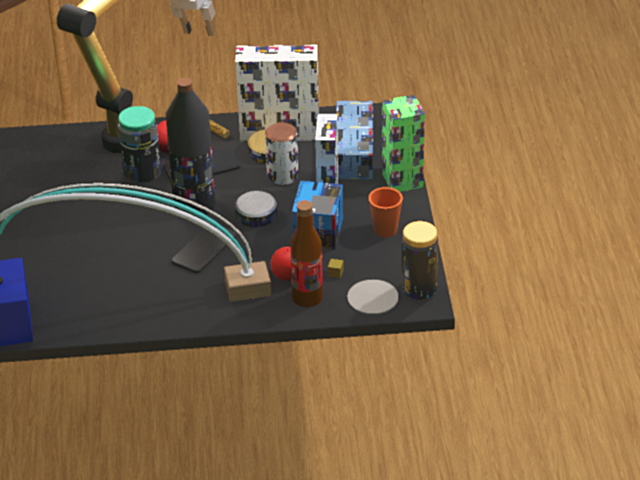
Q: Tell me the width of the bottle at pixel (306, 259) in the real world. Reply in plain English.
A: About 0.2 feet.
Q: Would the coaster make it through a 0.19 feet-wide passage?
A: no
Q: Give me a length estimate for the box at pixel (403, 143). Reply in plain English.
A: Best guess, 0.7 feet.
